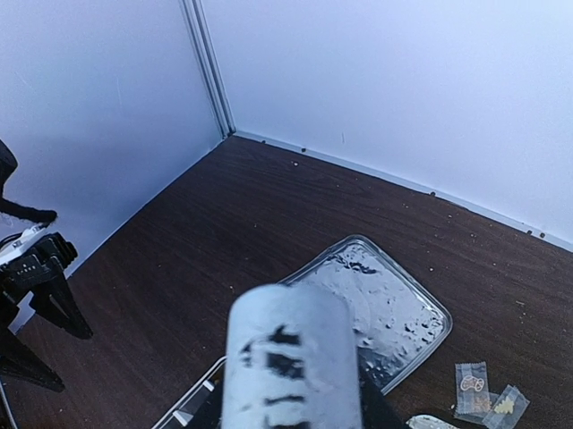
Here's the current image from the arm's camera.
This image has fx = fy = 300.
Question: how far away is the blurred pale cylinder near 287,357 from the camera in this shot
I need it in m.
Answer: 0.068 m.

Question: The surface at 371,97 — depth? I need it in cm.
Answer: 44.5 cm.

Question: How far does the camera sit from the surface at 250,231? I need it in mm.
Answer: 457 mm.

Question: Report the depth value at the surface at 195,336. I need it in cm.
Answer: 34.6 cm.

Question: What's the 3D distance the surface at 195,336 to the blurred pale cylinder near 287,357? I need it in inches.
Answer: 12.8 in.

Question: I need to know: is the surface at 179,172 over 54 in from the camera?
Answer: No.

